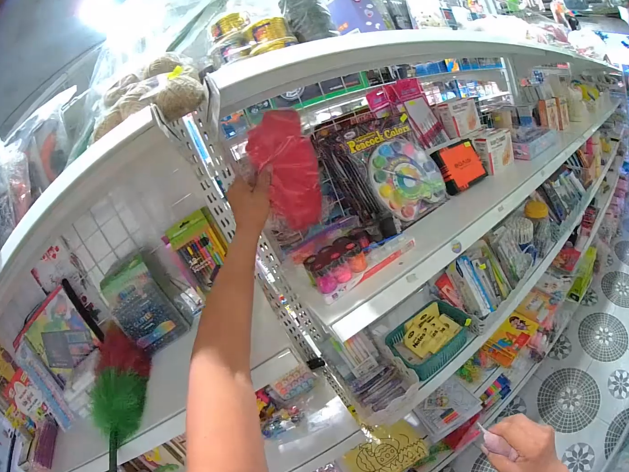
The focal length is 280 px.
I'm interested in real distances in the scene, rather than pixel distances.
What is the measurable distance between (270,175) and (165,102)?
214mm

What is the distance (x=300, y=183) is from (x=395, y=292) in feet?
0.81

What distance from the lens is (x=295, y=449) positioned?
0.51 meters

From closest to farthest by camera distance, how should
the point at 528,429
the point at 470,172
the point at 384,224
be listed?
the point at 528,429
the point at 384,224
the point at 470,172

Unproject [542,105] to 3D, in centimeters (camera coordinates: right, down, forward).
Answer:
(85.4, -55.6, 71.9)

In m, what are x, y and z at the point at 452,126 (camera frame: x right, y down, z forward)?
(0.369, -0.315, 0.657)

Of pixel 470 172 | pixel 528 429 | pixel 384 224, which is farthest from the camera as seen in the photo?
pixel 470 172

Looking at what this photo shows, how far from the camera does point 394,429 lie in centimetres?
74.4

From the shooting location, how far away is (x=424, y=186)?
1.789 feet

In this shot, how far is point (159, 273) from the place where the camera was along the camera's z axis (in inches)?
23.14

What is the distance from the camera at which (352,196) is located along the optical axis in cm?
60.7

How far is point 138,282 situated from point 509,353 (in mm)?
1163

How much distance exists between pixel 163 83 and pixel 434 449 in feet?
4.63

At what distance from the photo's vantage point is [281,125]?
0.39 meters

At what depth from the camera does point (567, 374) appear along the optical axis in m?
0.89

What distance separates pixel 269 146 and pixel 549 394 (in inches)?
64.50

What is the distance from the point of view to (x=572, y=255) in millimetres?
971

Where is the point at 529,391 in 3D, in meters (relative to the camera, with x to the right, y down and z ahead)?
(1.111, 0.798, 0.950)

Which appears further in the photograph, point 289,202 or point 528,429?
point 289,202

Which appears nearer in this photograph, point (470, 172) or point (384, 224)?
point (384, 224)

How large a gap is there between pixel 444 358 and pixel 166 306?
2.091ft

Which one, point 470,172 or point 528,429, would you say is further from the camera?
point 470,172

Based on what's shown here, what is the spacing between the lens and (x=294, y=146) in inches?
17.51
